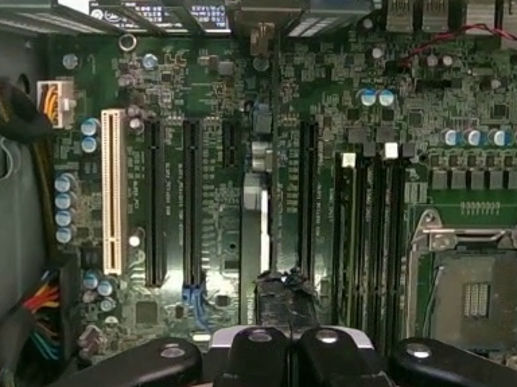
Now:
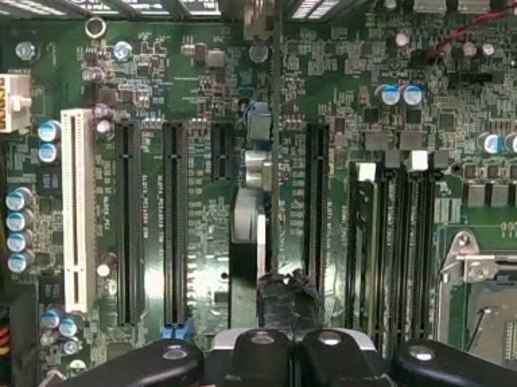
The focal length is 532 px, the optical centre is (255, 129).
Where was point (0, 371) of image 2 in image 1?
[52, 321]
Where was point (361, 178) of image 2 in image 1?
[344, 164]
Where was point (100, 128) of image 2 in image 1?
[132, 124]
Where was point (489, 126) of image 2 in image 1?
[450, 123]
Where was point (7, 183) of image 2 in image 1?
[54, 169]
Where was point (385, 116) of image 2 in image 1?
[364, 114]
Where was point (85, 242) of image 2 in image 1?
[120, 218]
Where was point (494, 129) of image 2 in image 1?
[454, 126]
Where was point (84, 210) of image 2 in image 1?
[119, 191]
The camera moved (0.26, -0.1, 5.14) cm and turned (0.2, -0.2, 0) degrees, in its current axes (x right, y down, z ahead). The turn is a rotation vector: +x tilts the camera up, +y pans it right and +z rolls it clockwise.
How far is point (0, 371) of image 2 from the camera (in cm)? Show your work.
In image 1: (52, 321)
Lens distortion: small
Corrected for the turn = (52, 321) rotated by (-0.2, 0.2, 0) degrees = (54, 323)
Parallax in x = 54 - 0 = 54 px
Pixels from centre = 54 - 255 = -201 px
Depth = (focal length * move right - pixels from centre * move ahead) / parallax = (532 * 0.26 - (-201) * 5.14) / 54 = (138.32 - (-1033.14)) / 54 = 1171.46 / 54 = 21.7 cm
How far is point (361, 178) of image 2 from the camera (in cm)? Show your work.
In image 1: (344, 164)
Lens distortion: small
Corrected for the turn = (344, 164) rotated by (-0.2, 0.2, 0) degrees = (346, 166)
Parallax in x = 346 - 361 = -15 px
Pixels from centre = 346 - 255 = 91 px
Depth = (focal length * move right - pixels from centre * move ahead) / parallax = (532 * 0.26 - 91 * 5.14) / (-15) = (138.32 - 467.74) / (-15) = -329.42 / (-15) = 22.0 cm
